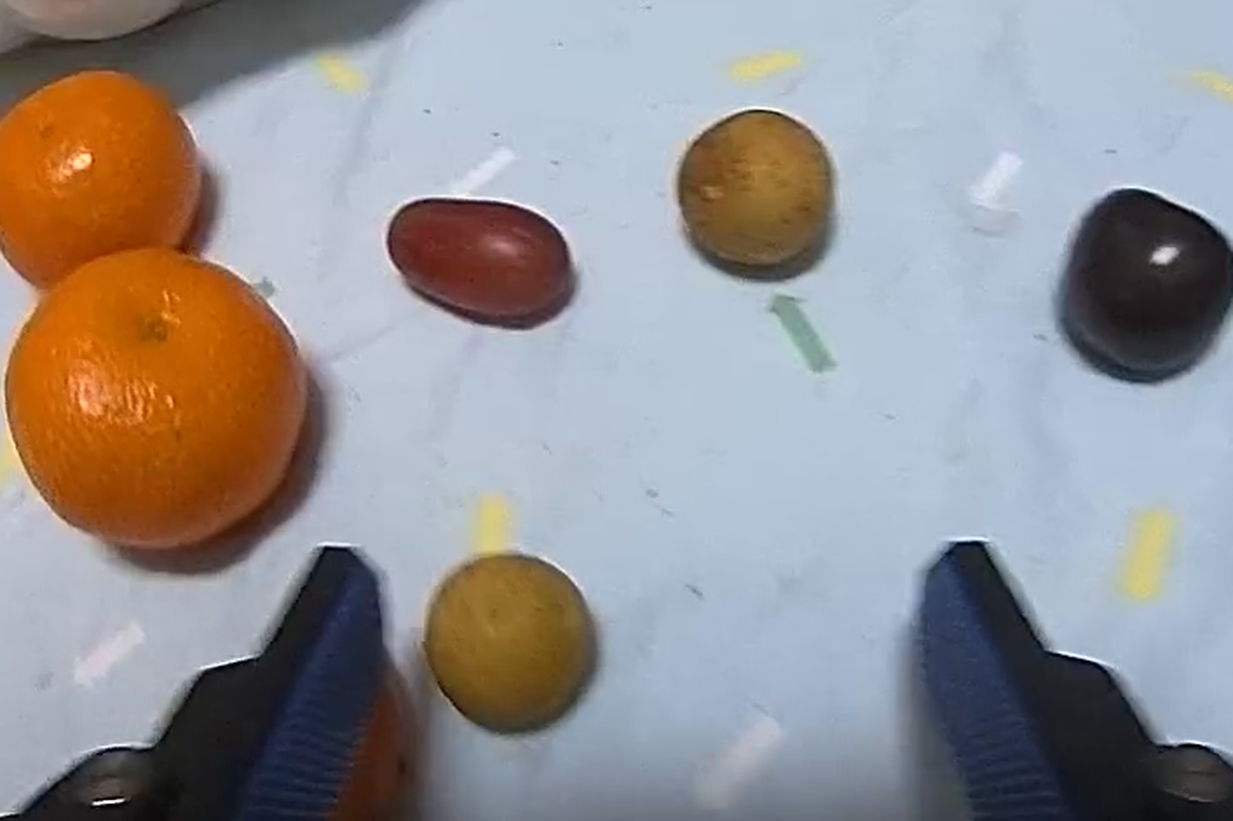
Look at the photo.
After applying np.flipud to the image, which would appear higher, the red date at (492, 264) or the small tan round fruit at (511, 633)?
the small tan round fruit
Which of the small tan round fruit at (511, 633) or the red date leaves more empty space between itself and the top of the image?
the small tan round fruit
